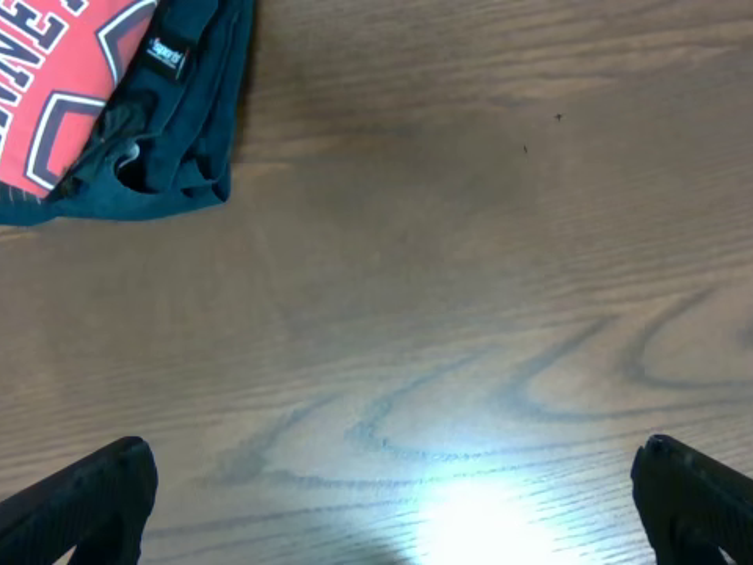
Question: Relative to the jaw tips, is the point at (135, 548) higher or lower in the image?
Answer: In the image, the point at (135, 548) appears lower than the jaw tips.

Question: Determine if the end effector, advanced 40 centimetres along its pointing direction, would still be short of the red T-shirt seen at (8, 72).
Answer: nope

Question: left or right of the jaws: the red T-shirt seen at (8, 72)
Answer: Confirmed: left.

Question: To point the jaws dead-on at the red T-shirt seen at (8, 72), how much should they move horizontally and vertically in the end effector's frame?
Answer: It's 22.6 centimetres to the left and 5.3 centimetres up.

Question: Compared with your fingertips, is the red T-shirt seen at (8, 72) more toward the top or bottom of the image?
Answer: The red T-shirt seen at (8, 72) is nearer the top of the image than the fingertips.

